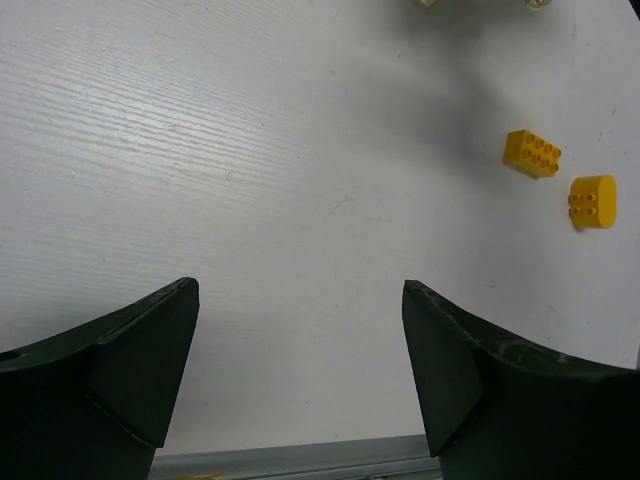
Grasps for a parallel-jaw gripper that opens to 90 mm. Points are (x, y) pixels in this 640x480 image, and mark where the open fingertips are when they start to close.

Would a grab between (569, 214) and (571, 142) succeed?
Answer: No

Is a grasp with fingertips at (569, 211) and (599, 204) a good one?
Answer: Yes

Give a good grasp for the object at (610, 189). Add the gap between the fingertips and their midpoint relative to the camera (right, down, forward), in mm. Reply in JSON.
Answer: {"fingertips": [[583, 236], [587, 168]], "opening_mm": 83, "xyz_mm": [334, -50, 474]}

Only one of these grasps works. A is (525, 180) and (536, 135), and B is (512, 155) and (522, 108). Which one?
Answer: A

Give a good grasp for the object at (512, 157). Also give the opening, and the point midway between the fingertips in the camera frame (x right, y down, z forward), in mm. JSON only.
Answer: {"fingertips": [[528, 184], [531, 128]], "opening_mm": 61, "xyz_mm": [237, -95, 424]}

